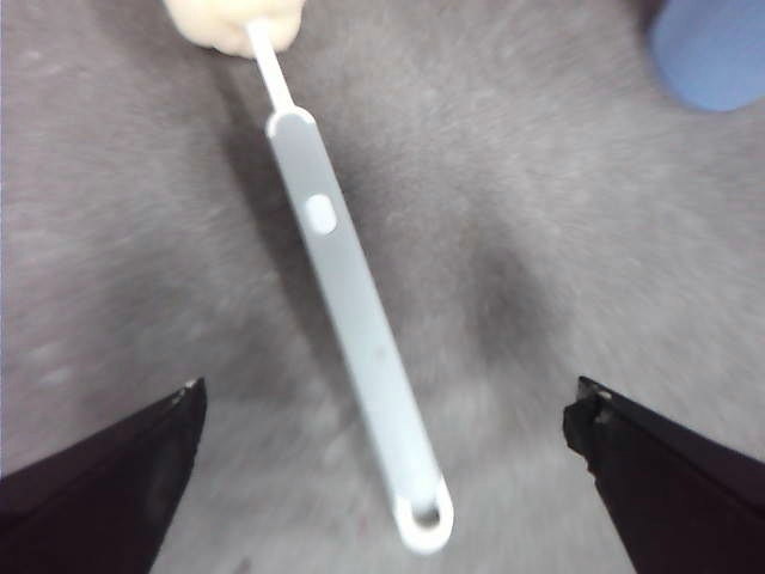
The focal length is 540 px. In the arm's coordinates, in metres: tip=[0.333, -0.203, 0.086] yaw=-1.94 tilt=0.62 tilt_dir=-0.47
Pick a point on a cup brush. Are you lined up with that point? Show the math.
Cup brush: at (346, 298)
Spot straight below the gripper: (379, 407)
Error right in the picture ~ -0.012 m
Error up in the picture ~ 0.039 m
Picture right, in the arm's axes = (cos(yaw), sin(yaw)) = (cos(-1.94), sin(-1.94)) = (-0.361, -0.933)
Picture up, in the arm's axes = (-sin(yaw), cos(yaw)) = (0.933, -0.361)
Move = error right * picture right + error up * picture up = -0.012 * (-0.361, -0.933) + 0.039 * (0.933, -0.361) = (0.041, -0.003) m
New position = tip + move = (0.333, -0.203) + (0.041, -0.003) = (0.374, -0.206) m
Distance to move = sqrt(0.041**2 + (-0.003)**2) = 0.041 m
Lined up (within 0.02 m)? 0.041 >= 0.02, so no
